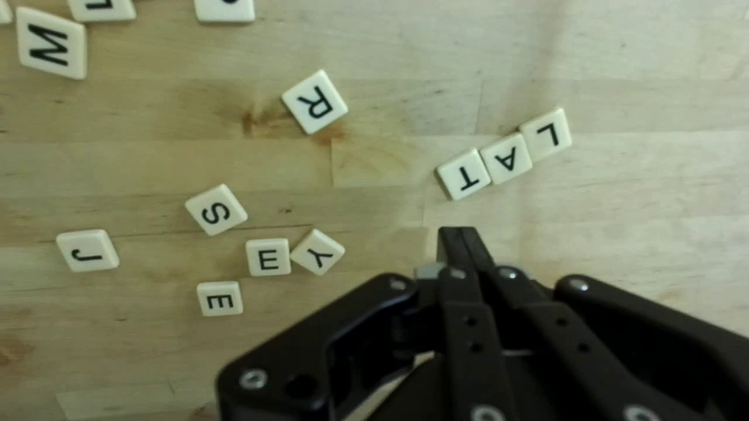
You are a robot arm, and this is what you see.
Q: Which side of the tile at 506,158, right or left in the camera view, faces away from the letter tiles at 318,251? Format: JSON
A: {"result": "right"}
Q: Assuming x increases rightward, does the tile at 506,158 have a smaller x-coordinate than the image's centre pixel? Format: JSON
A: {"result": "no"}
